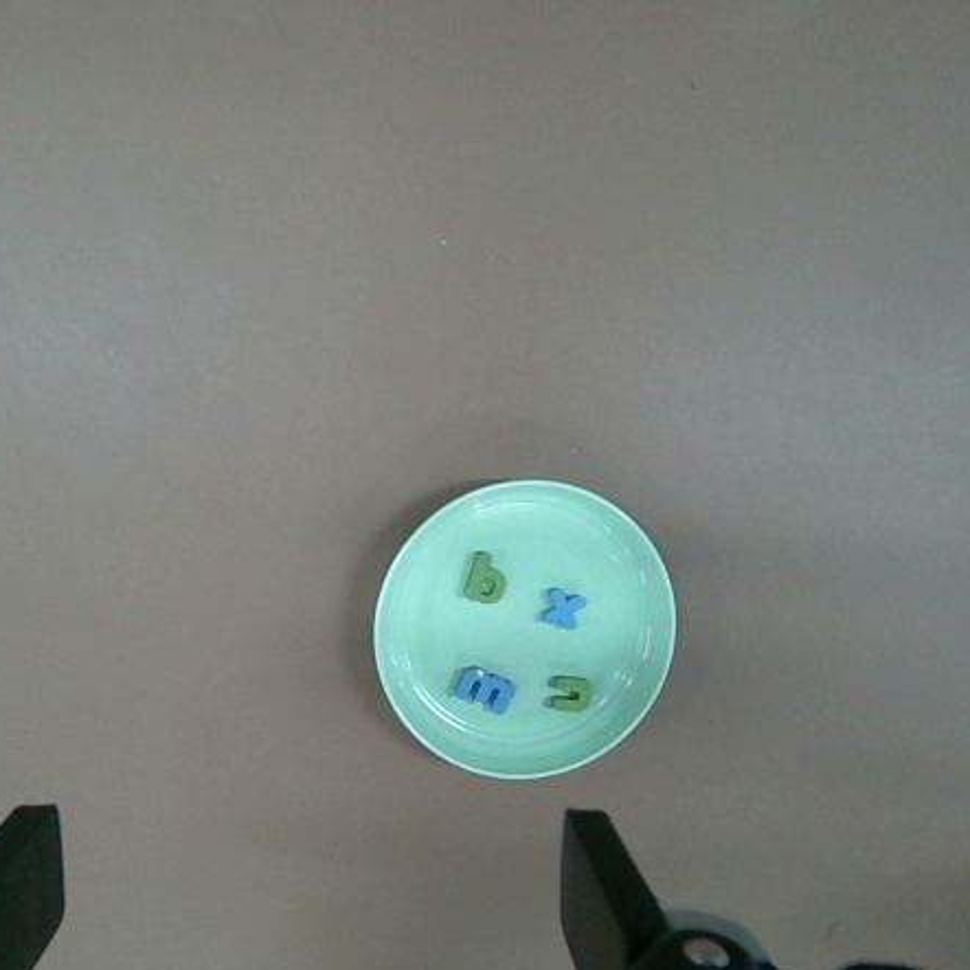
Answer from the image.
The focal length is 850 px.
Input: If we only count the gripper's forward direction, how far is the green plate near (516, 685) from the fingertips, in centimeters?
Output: 41.2
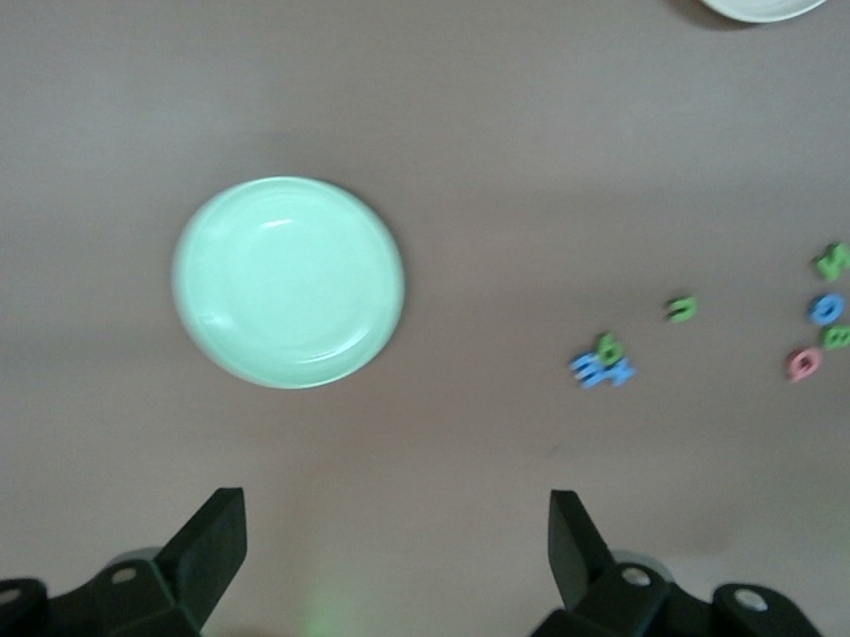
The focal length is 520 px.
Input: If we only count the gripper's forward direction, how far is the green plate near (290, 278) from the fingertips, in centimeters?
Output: 33.5
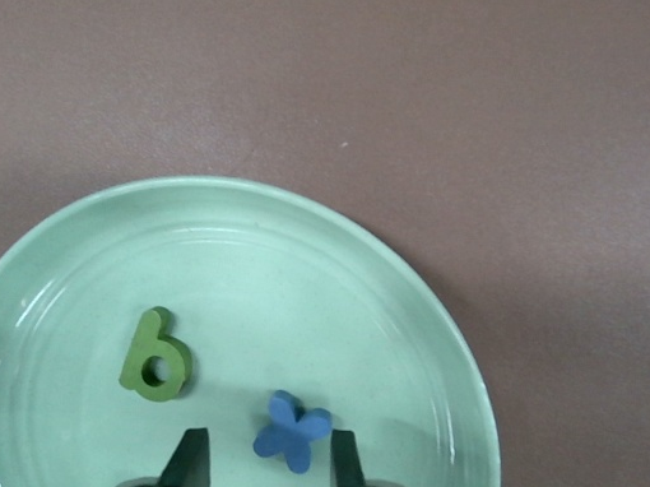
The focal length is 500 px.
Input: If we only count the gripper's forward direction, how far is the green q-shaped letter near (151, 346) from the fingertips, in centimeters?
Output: 2.3
